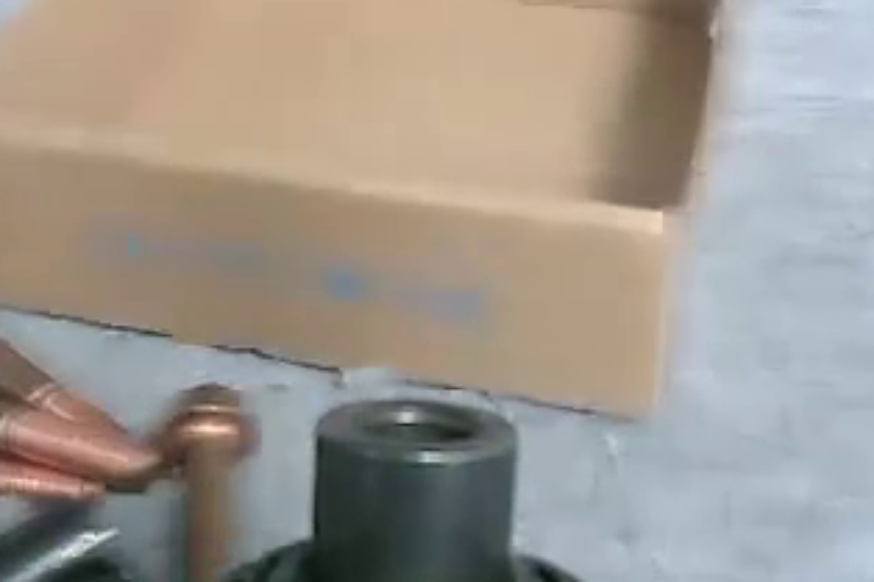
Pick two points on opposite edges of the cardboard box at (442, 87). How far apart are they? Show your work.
Physical span ≈ 16.4 cm
Endpoints: (17, 16), (706, 132)
Apparent span = √((706 - 17)² + (132 - 16)²) = 699 px
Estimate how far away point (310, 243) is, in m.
0.238
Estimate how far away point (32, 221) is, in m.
0.255
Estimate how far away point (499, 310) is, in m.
0.237
